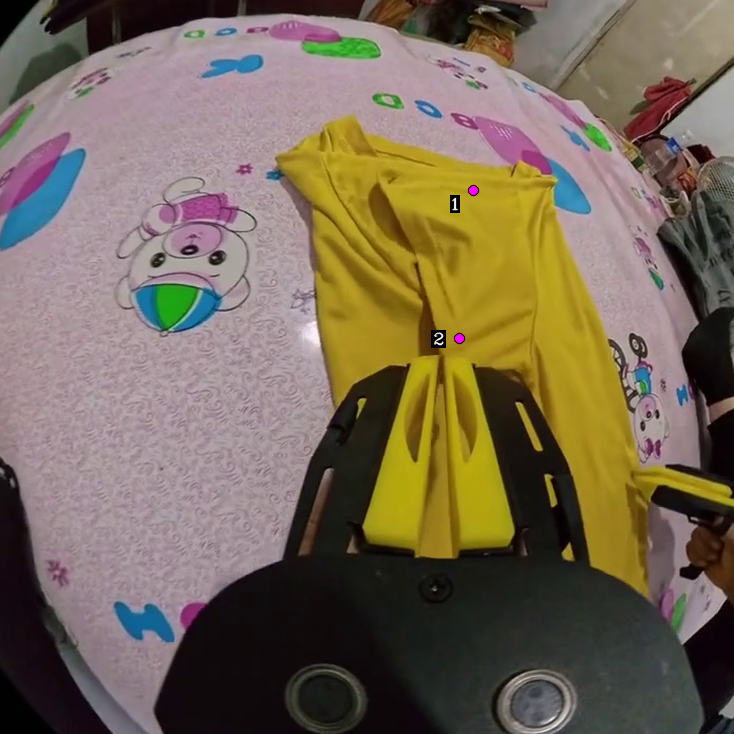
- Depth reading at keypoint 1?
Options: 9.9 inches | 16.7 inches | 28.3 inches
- 9.9 inches
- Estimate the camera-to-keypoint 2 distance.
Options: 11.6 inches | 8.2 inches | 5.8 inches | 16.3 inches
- 8.2 inches
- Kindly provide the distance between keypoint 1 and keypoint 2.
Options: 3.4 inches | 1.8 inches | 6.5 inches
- 6.5 inches
